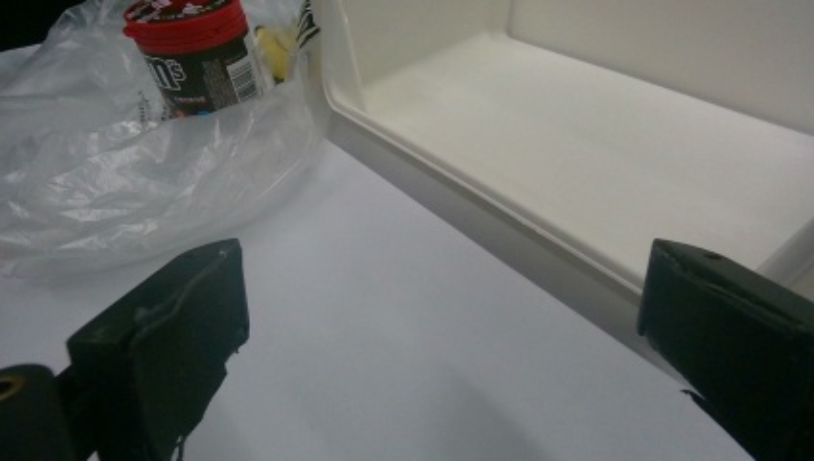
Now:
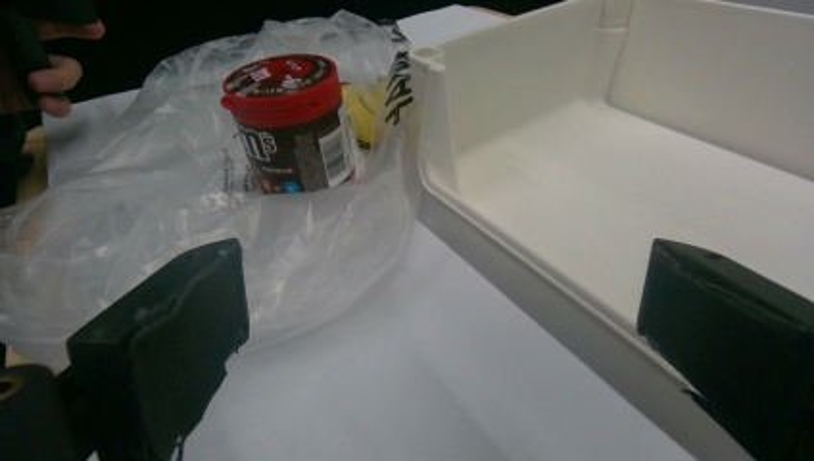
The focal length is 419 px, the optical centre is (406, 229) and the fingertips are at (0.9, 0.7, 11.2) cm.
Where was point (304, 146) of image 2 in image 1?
[212, 73]
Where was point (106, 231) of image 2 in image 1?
[15, 161]
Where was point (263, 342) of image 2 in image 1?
[179, 241]
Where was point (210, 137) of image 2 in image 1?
[121, 76]
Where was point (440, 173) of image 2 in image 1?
[345, 94]
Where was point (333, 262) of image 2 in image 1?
[240, 166]
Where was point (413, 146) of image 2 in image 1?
[318, 70]
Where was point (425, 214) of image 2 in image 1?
[335, 133]
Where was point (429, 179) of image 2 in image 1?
[334, 99]
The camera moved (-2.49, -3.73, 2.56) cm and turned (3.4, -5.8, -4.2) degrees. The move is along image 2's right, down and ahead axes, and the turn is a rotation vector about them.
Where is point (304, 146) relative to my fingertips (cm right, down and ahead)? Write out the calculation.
Same point in image 1: (212, 73)
Lens distortion: small
Corrected for the turn = (212, 73) rotated by (-3.4, 5.8, 4.2) degrees = (275, 95)
Shift in y = 95 - 146 = -51 px
Pixels from centre = 95 - 229 = -134 px
Depth = (focal length * move down - pixels from centre * move ahead) / shift = (419 * (-3.73) - (-134) * 2.56) / (-51) = (-1562.87 - (-343.04)) / (-51) = -1219.83 / (-51) = 23.9 cm
Right of the camera = (x - centre x) * depth / focal length = (304 - 406) * 23.9 / 419 = -5.8 cm
Down from the camera = (y - centre y) * depth / focal length = (146 - 229) * 23.9 / 419 = -4.7 cm
From the fingertips = (right, down, depth) - fingertips = (-5.8, -4.7, 23.9) - (0.9, 0.7, 11.2) = (-6.7, -5.4, 12.7) cm
Between the fingers? no
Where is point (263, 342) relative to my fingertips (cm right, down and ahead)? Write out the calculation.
Same point in image 1: (179, 241)
Lens distortion: small
Corrected for the turn = (179, 241) rotated by (-3.4, 5.8, 4.2) degrees = (230, 250)
Shift in y = 250 - 342 = -92 px
Pixels from centre = 250 - 229 = 21 px
Depth = (focal length * move down - pixels from centre * move ahead) / shift = (419 * (-3.73) - 21 * 2.56) / (-92) = (-1562.87 - 53.76) / (-92) = -1616.63 / (-92) = 17.6 cm
Right of the camera = (x - centre x) * depth / focal length = (263 - 406) * 17.6 / 419 = -6.0 cm
Down from the camera = (y - centre y) * depth / focal length = (342 - 229) * 17.6 / 419 = 4.7 cm
From the fingertips = (right, down, depth) - fingertips = (-6.0, 4.7, 17.6) - (0.9, 0.7, 11.2) = (-6.9, 4.0, 6.4) cm
Between the fingers? no
